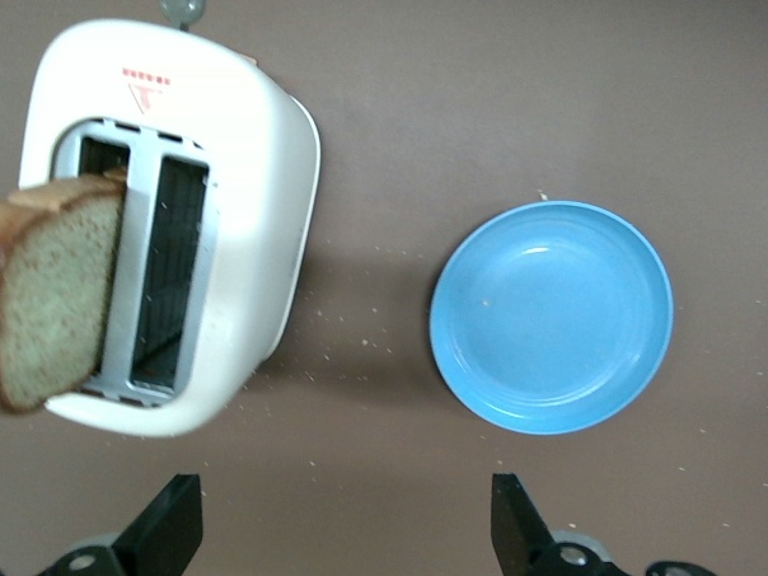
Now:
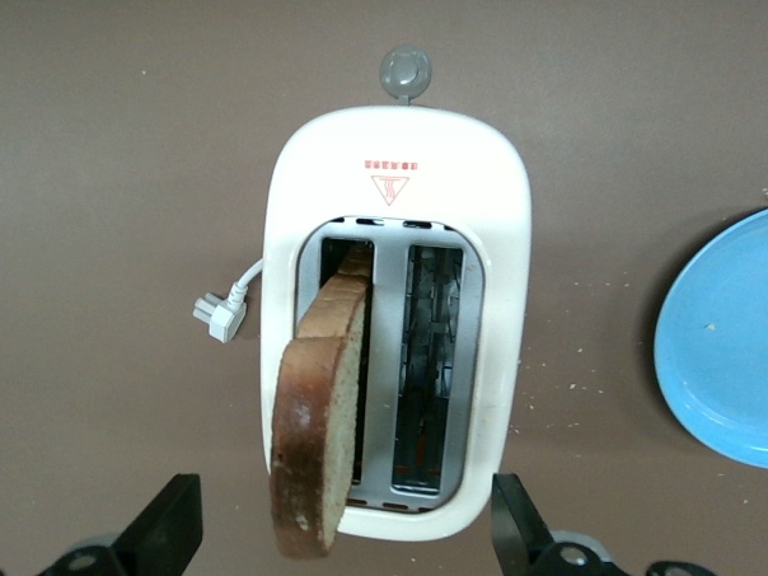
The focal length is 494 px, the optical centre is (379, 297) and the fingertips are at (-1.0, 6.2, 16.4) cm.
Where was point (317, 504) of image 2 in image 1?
out of view
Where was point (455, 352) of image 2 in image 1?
[196, 261]
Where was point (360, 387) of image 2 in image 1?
[108, 283]
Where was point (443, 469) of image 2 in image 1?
[177, 370]
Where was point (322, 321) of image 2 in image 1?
[38, 194]
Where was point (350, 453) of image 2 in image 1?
[83, 339]
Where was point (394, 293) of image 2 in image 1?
[146, 198]
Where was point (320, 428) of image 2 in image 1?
out of view
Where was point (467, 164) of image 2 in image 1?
[216, 90]
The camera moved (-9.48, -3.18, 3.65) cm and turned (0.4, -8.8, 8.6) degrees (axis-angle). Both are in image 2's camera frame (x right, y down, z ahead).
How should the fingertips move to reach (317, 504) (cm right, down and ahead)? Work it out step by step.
In image 1: out of view, so can't triangulate
Depth ≈ 17.5 cm
Right of the camera = (x − centre x) × depth / focal length = (317 − 379) × 17.5 / 494 = -2.2 cm
Down from the camera = (y − centre y) × depth / focal length = (504 − 297) × 17.5 / 494 = 7.3 cm
From the fingertips = (right, down, depth) − fingertips = (-2.2, 7.3, 17.5) − (-1.0, 6.2, 16.4) = (-1.2, 1.1, 1.1) cm
Would the fingertips close on that exact spot? maybe
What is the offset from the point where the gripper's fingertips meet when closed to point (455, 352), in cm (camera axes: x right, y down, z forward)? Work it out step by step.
In image 1: (196, 261)
Lens distortion: small
With the camera's turn undone = (196, 261) rotated by (-0.4, 8.8, -8.6) degrees = (275, 287)
Parallax in x = 275 − 455 = -180 px
Pixels from centre = 275 − 379 = -104 px
Depth = (focal length × move right − pixels from centre × move ahead) / parallax = (494 × (-9.48) − (-104) × 3.65) / (-180) = (-4683.12 − (-379.6)) / (-180) = -4303.52 / (-180) = 23.9 cm
Right of the camera = (x − centre x) × depth / focal length = (455 − 379) × 23.9 / 494 = 3.7 cm
Down from the camera = (y − centre y) × depth / focal length = (352 − 297) × 23.9 / 494 = 2.7 cm
From the fingertips = (right, down, depth) − fingertips = (3.7, 2.7, 23.9) − (-1.0, 6.2, 16.4) = (4.7, -3.5, 7.5) cm
Would the fingertips close on that exact spot? no
